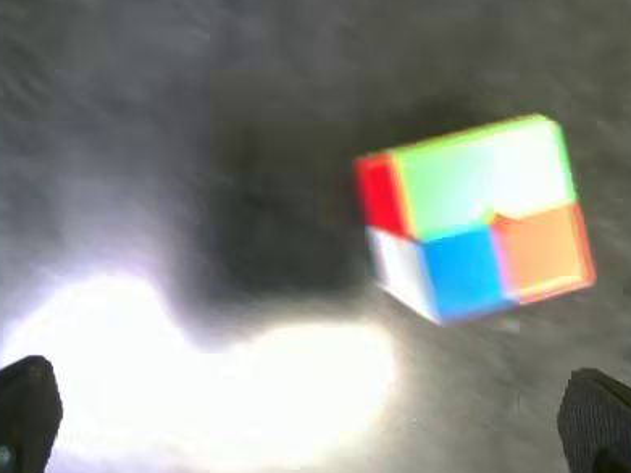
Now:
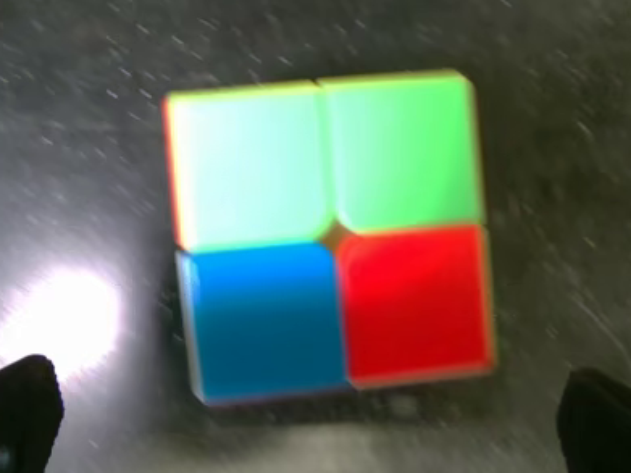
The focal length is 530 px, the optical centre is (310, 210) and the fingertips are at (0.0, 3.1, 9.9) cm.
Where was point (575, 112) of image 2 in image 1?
[597, 114]
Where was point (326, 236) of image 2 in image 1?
[490, 220]
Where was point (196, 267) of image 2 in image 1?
[423, 249]
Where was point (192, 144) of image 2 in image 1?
[416, 180]
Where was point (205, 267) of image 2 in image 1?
[432, 248]
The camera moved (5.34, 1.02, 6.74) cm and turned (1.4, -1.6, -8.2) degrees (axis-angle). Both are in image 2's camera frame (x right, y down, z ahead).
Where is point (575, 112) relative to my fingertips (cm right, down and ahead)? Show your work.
Same point in image 1: (597, 114)
Lens distortion: small
With the camera's turn undone = (597, 114) rotated by (-1.4, 1.6, 8.2) degrees = (625, 169)
Disparity in y = 169 - 112 = 57 px
Pixels from centre = 169 - 210 = -41 px
Depth = (focal length * move down - pixels from centre * move ahead) / disparity = (530 * 1.02 - (-41) * 6.74) / 57 = (540.6 - (-276.34)) / 57 = 816.94 / 57 = 14.3 cm
Right of the camera = (x - centre x) * depth / focal length = (575 - 310) * 14.3 / 530 = 7.2 cm
Down from the camera = (y - centre y) * depth / focal length = (112 - 210) * 14.3 / 530 = -2.6 cm
From the fingertips = (right, down, depth) - fingertips = (7.2, -2.6, 14.3) - (0.0, 3.1, 9.9) = (7.2, -5.7, 4.4) cm
Between the fingers? no
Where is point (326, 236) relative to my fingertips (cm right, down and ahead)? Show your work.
Same point in image 1: (490, 220)
Lens distortion: small
With the camera's turn undone = (490, 220) rotated by (-1.4, 1.6, 8.2) degrees = (503, 260)
Disparity in x = 503 - 326 = 177 px
Pixels from centre = 503 - 310 = 193 px
Depth = (focal length * move right - pixels from centre * move ahead) / disparity = (530 * 5.34 - 193 * 6.74) / 177 = (2830.2 - 1300.82) / 177 = 1529.38 / 177 = 8.6 cm
Right of the camera = (x - centre x) * depth / focal length = (326 - 310) * 8.6 / 530 = 0.3 cm
Down from the camera = (y - centre y) * depth / focal length = (236 - 210) * 8.6 / 530 = 0.4 cm
From the fingertips = (right, down, depth) - fingertips = (0.3, 0.4, 8.6) - (0.0, 3.1, 9.9) = (0.3, -2.7, -1.3) cm
Between the fingers? no
